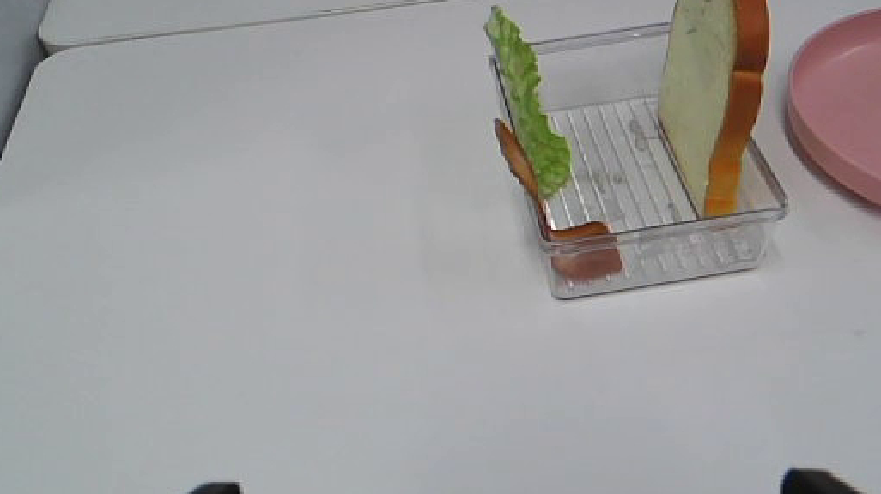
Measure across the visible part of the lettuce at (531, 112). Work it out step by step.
Real size ≈ 11.1 cm
Opposite edges: (493, 9), (559, 186)
Size in the image = sqrt((559 - 493)^2 + (186 - 9)^2) = 189 px
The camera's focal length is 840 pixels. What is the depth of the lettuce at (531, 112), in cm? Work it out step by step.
Depth = focal length * real size / size in the image = 840 * 11.1 / 189 = 49.3 cm
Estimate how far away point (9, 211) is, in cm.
54.6
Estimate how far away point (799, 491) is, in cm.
11.1
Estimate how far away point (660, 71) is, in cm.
58.0
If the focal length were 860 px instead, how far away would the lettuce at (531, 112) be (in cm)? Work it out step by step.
Depth = focal length * real size / size in the image = 860 * 11.1 / 189 = 50.5 cm
